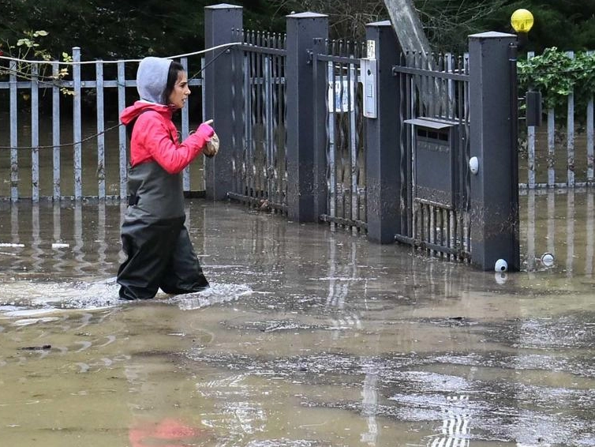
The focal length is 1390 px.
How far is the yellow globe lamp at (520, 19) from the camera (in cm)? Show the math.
Edge pixels: (522, 8), (522, 33)
Real size ≈ 27.0 cm
Apparent size = 33 − 8 = 25 px
Distance from the camera = focal length × real size / apparent size = 1390 × 27.0 / 25 = 1501.2 cm
